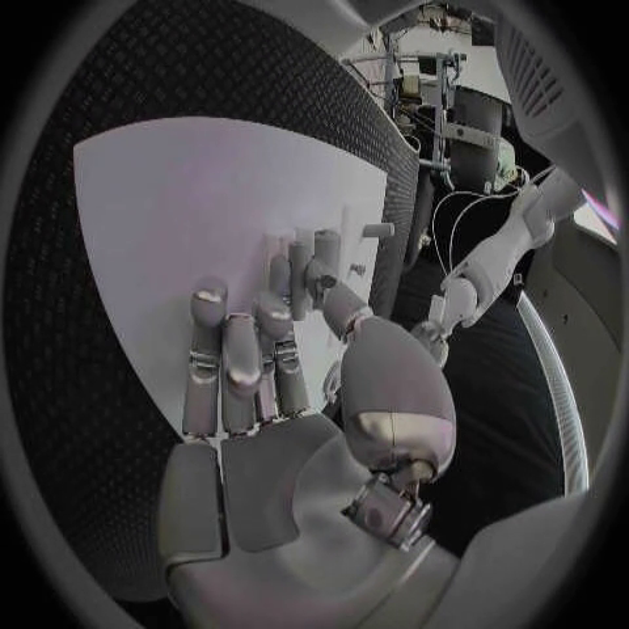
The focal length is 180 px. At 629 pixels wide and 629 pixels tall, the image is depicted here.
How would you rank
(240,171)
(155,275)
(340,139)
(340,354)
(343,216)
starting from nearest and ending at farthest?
(155,275) < (240,171) < (340,139) < (343,216) < (340,354)

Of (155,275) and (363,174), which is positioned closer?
(155,275)

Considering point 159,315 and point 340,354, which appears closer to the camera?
point 159,315

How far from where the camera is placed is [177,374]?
99 mm

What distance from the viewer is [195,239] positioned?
0.287 feet

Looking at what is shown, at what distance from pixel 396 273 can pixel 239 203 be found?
624mm

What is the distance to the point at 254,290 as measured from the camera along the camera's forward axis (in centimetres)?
13.5

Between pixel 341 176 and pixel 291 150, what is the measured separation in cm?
7.8

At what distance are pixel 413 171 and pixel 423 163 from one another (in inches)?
27.06

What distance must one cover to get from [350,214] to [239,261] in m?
0.153

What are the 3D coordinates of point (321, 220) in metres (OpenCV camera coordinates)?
(0.012, -0.077, 0.171)

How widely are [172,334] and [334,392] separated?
0.319m

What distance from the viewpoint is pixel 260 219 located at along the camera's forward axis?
11.8cm

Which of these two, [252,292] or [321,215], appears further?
[321,215]

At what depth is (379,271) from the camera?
405 millimetres

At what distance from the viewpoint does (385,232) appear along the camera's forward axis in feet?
0.717

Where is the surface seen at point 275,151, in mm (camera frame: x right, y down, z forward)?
(-25, -96, 108)

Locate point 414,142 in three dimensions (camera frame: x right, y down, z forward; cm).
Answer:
(32.8, -42.9, 39.0)

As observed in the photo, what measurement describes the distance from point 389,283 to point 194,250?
0.574 m

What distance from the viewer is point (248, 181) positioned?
101 millimetres

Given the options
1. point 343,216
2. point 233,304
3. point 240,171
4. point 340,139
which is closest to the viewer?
point 240,171

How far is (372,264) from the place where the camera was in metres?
0.345

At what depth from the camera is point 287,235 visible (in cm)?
14.3
